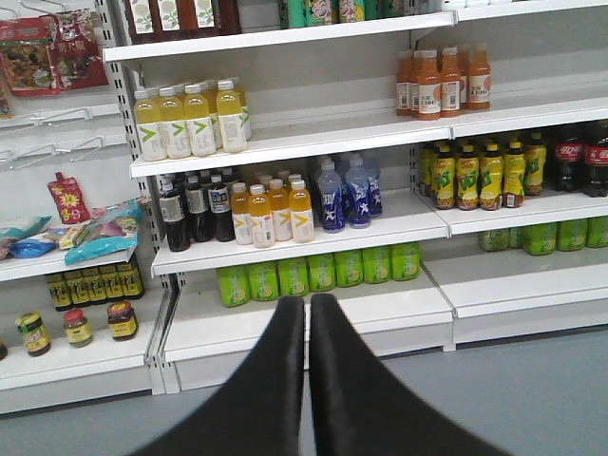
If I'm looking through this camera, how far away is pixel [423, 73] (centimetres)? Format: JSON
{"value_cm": 127.1}

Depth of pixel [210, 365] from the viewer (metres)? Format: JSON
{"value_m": 1.429}

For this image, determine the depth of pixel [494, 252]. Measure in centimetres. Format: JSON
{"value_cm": 164.0}

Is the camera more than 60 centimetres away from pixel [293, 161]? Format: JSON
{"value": true}

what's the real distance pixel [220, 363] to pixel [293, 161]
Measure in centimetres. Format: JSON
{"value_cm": 66.2}

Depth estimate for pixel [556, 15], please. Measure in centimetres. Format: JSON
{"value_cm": 148.3}

